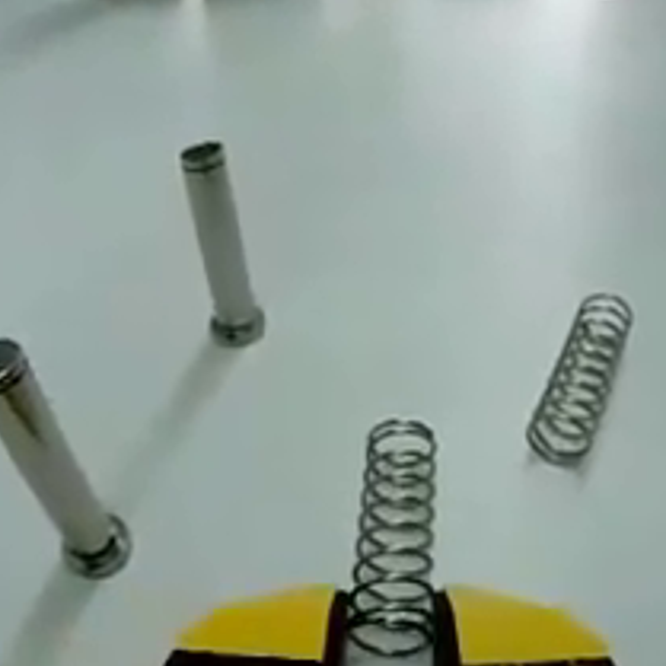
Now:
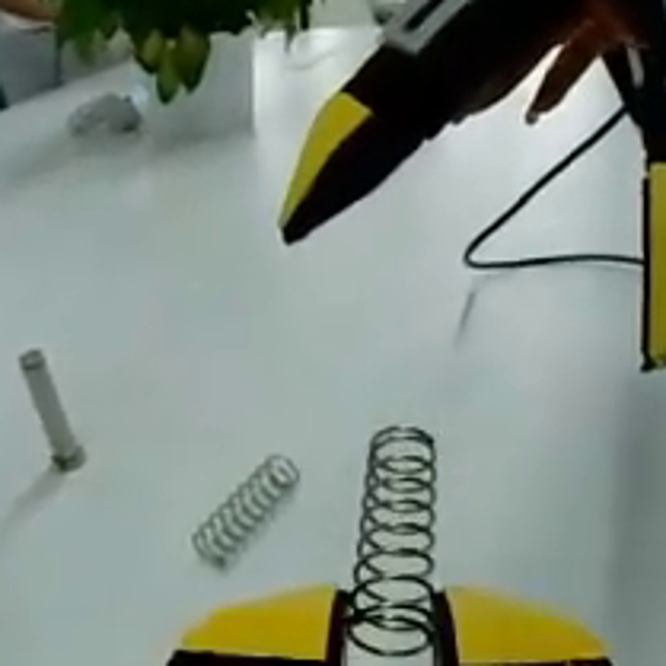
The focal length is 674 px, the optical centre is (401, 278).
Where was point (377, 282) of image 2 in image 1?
[567, 107]
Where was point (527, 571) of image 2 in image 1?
out of view
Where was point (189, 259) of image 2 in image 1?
[308, 85]
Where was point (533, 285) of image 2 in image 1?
out of view
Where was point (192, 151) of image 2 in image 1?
out of view
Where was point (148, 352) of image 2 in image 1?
[301, 182]
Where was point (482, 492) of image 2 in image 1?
out of view
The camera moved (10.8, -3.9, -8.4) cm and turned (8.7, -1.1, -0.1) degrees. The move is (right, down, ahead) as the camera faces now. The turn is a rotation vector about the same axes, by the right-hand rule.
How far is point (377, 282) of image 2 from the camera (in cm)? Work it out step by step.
Match in image 1: (567, 107)
Lens distortion: too large to triangulate
Estimated depth ≈ 42.5 cm
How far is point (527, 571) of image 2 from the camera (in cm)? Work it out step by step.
Match in image 1: out of view, so can't triangulate
Estimated depth ≈ 21.9 cm
